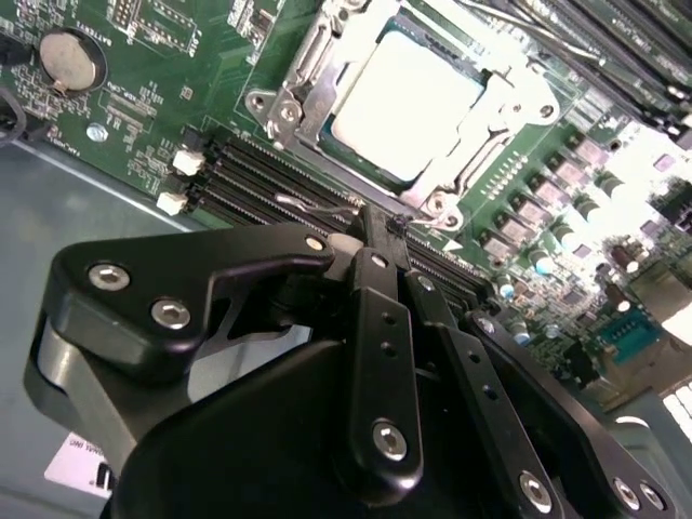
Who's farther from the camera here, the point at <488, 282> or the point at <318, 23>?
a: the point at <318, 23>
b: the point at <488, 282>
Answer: b
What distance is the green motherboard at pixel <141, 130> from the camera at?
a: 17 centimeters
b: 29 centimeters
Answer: a
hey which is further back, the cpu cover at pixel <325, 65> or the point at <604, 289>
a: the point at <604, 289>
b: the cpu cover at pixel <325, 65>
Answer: a
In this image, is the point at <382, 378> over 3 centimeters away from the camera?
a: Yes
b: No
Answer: a
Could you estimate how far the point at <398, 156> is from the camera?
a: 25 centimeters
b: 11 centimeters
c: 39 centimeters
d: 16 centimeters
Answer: d
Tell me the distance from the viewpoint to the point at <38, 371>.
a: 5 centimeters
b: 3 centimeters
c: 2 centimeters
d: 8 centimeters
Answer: d
